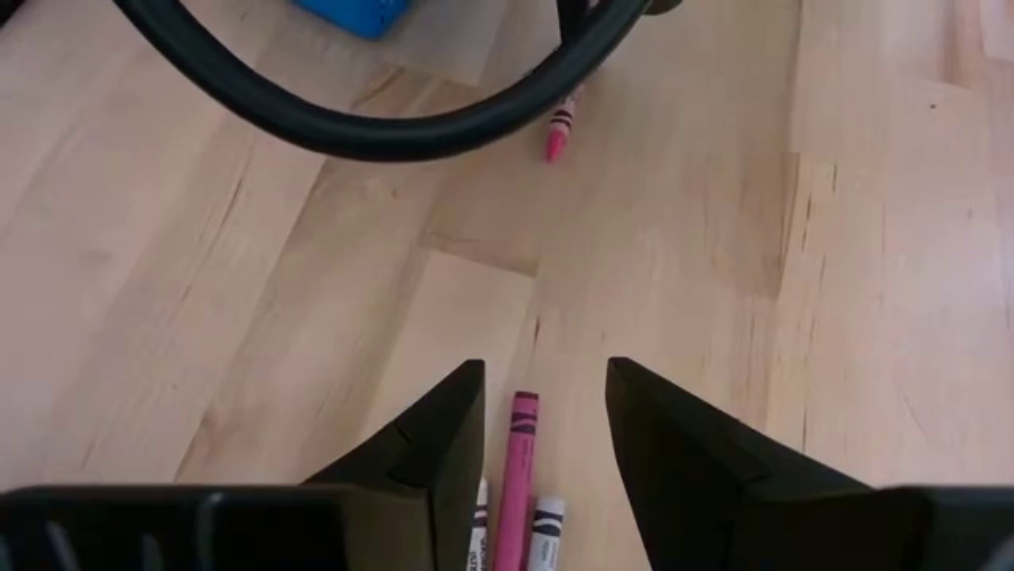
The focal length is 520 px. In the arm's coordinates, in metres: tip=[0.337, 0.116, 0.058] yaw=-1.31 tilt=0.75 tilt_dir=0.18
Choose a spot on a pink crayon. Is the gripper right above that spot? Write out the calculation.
Pink crayon: pixel (522, 467)
Going straight down, the gripper lands at: (520, 418)
Offset right in the picture ≈ 0.000 m
Offset up in the picture ≈ -0.015 m
Picture right, in the arm's axes = (cos(yaw), sin(yaw)) = (cos(-1.31), sin(-1.31)) = (0.258, -0.966)
Picture up, in the arm's axes = (-sin(yaw), cos(yaw)) = (0.966, 0.258)
Move = offset right · picture right + offset up · picture up = 0.000 · (0.258, -0.966) + (-0.015) · (0.966, 0.258) = (-0.014, -0.004) m
Target = tip + move = (0.337, 0.116) + (-0.014, -0.004) = (0.323, 0.112) m
Length of the move = √((-0.014)² + (-0.004)²) = 0.015 m
Lined up (within 0.02 m)? 0.015 < 0.02, so yes
